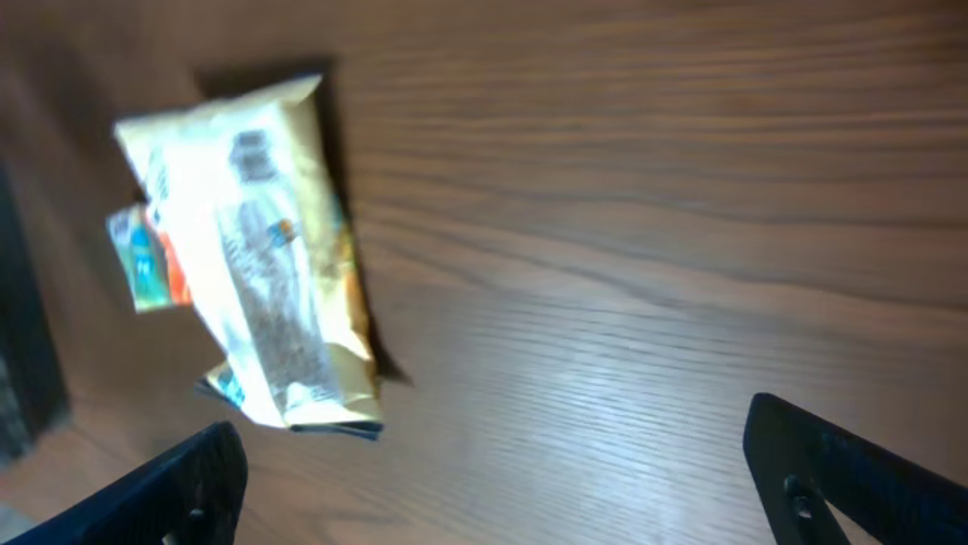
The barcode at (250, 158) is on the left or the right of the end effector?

Left

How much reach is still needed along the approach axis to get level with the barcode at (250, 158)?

~7.0 inches

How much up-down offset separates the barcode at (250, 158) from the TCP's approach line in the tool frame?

Up: 0.8 inches

